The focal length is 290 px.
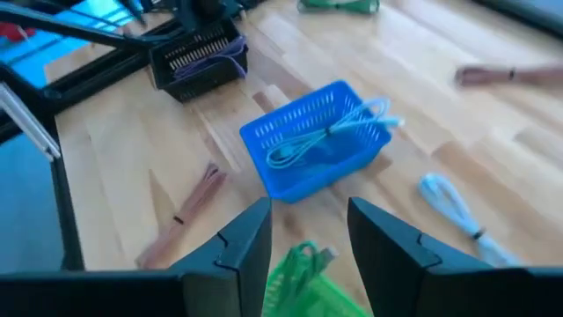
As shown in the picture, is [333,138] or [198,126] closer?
[333,138]

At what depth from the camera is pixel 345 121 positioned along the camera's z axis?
1.164ft

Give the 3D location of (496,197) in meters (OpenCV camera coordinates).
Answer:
(0.243, 0.044, 0.327)

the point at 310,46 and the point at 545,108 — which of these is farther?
the point at 310,46

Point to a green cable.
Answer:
(303,263)

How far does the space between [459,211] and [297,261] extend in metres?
0.202

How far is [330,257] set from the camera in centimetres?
25.7

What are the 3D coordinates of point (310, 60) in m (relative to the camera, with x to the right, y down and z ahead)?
(0.040, -0.173, 0.495)

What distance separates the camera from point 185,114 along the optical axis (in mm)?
483

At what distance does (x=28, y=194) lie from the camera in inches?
63.81

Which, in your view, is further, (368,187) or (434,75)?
(434,75)

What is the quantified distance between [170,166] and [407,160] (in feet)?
1.117

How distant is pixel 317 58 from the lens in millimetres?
495

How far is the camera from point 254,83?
0.491 m

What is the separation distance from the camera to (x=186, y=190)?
16.01 inches

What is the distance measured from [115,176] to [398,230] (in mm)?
473

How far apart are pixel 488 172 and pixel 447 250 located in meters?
0.349

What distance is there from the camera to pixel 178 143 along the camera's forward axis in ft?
1.486
